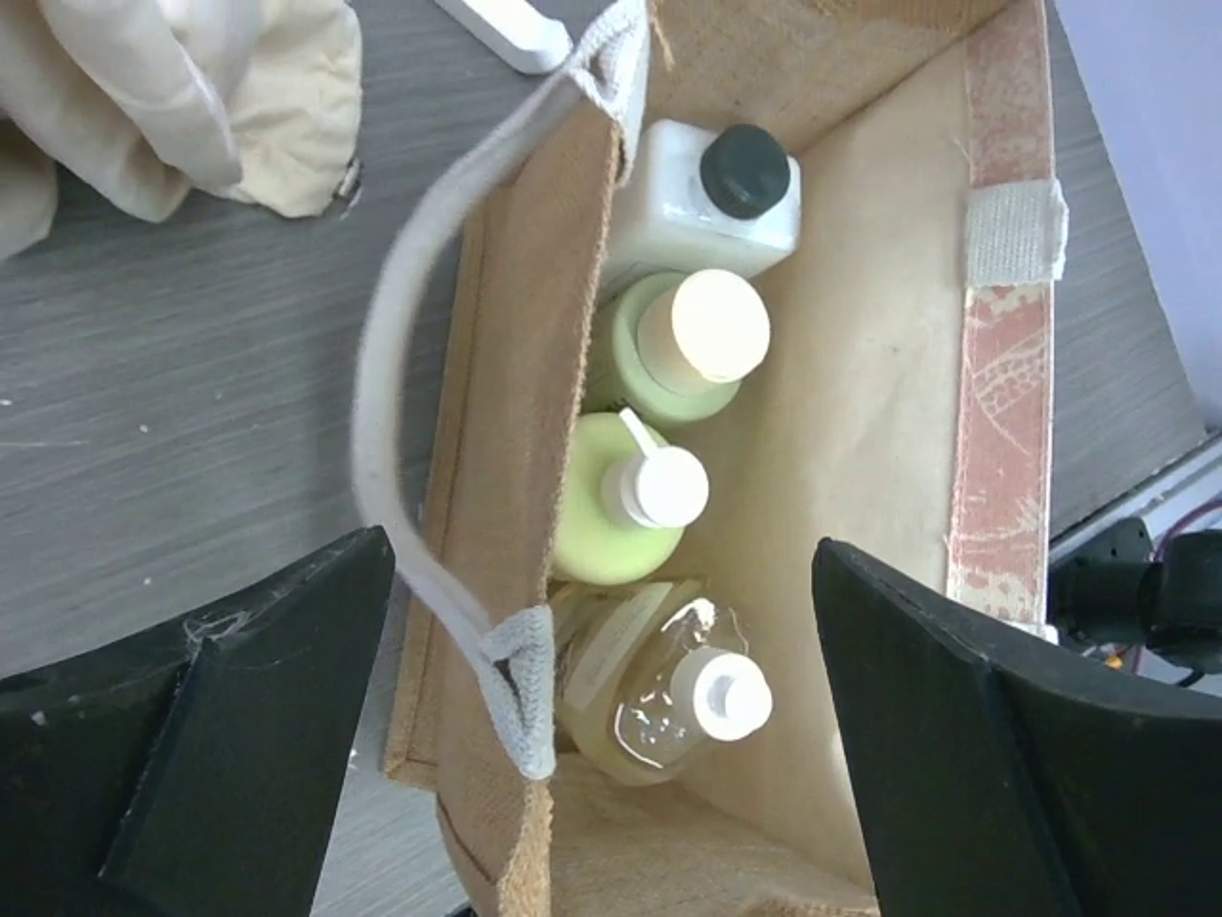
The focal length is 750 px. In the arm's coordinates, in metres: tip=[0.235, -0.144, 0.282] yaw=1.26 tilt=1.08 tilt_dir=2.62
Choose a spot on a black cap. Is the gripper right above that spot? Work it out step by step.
Black cap: pixel (745, 163)
Going straight down, the gripper lands at: (560, 551)
Gap right in the image ≈ 0.097 m
Gap up in the image ≈ 0.158 m
Image right, in the arm's axes = (cos(yaw), sin(yaw)) = (cos(1.26), sin(1.26)) = (0.306, 0.952)
Image up, in the arm's axes = (-sin(yaw), cos(yaw)) = (-0.952, 0.306)
Move = gap right · image right + gap up · image up = 0.097 · (0.306, 0.952) + 0.158 · (-0.952, 0.306) = (-0.121, 0.141) m
Goal = tip + move = (0.235, -0.144) + (-0.121, 0.141) = (0.114, -0.003) m
Length of the move = √((-0.121)² + 0.141²) = 0.186 m
Lined up (within 0.02 m)? 0.186 ≥ 0.02, so no
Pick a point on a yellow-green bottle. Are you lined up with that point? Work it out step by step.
Yellow-green bottle: pixel (634, 491)
Going straight down, the gripper lands at: (560, 551)
Gap right in the image ≈ 0.058 m
Gap up in the image ≈ 0.027 m
Image right, in the arm's axes = (cos(yaw), sin(yaw)) = (cos(1.26), sin(1.26)) = (0.306, 0.952)
Image up, in the arm's axes = (-sin(yaw), cos(yaw)) = (-0.952, 0.306)
Move = gap right · image right + gap up · image up = 0.058 · (0.306, 0.952) + 0.027 · (-0.952, 0.306) = (-0.008, 0.063) m
Goal = tip + move = (0.235, -0.144) + (-0.008, 0.063) = (0.227, -0.081) m
Length of the move = √((-0.008)² + 0.063²) = 0.064 m
Lined up (within 0.02 m)? 0.064 ≥ 0.02, so no
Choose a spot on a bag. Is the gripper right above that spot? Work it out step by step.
Bag: pixel (888, 428)
Going straight down, the gripper lands at: (560, 551)
Gap right in the image ≈ 0.145 m
Gap up in the image ≈ 0.052 m
Image right, in the arm's axes = (cos(yaw), sin(yaw)) = (cos(1.26), sin(1.26)) = (0.306, 0.952)
Image up, in the arm's axes = (-sin(yaw), cos(yaw)) = (-0.952, 0.306)
Move = gap right · image right + gap up · image up = 0.145 · (0.306, 0.952) + 0.052 · (-0.952, 0.306) = (-0.005, 0.154) m
Goal = tip + move = (0.235, -0.144) + (-0.005, 0.154) = (0.230, 0.010) m
Length of the move = √((-0.005)² + 0.154²) = 0.154 m
Lined up (within 0.02 m)? 0.154 ≥ 0.02, so no
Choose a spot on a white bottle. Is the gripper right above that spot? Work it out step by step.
White bottle: pixel (711, 199)
Going straight down, the gripper lands at: (560, 551)
Gap right in the image ≈ 0.089 m
Gap up in the image ≈ 0.147 m
Image right, in the arm's axes = (cos(yaw), sin(yaw)) = (cos(1.26), sin(1.26)) = (0.306, 0.952)
Image up, in the arm's axes = (-sin(yaw), cos(yaw)) = (-0.952, 0.306)
Move = gap right · image right + gap up · image up = 0.089 · (0.306, 0.952) + 0.147 · (-0.952, 0.306) = (-0.113, 0.130) m
Goal = tip + move = (0.235, -0.144) + (-0.113, 0.130) = (0.122, -0.014) m
Length of the move = √((-0.113)² + 0.130²) = 0.172 m
Lined up (within 0.02 m)? 0.172 ≥ 0.02, so no
